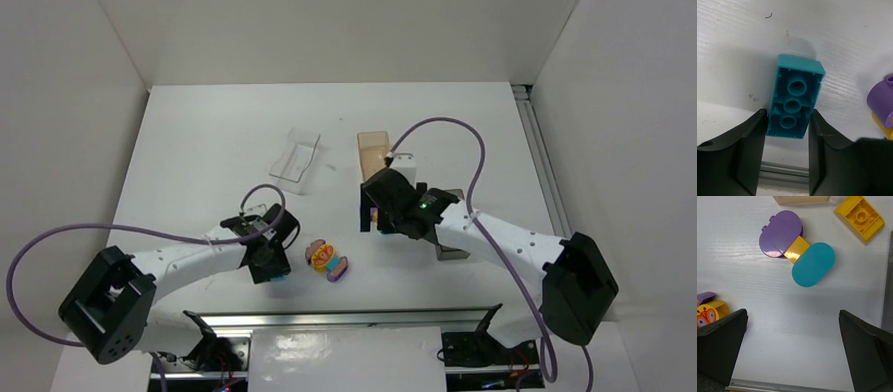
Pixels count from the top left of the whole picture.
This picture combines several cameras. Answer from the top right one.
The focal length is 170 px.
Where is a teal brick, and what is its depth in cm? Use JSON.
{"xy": [793, 97], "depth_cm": 12.1}
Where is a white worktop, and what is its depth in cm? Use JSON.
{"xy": [704, 41], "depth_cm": 11.4}
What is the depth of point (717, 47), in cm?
11.7
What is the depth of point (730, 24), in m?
0.109
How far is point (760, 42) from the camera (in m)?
0.117
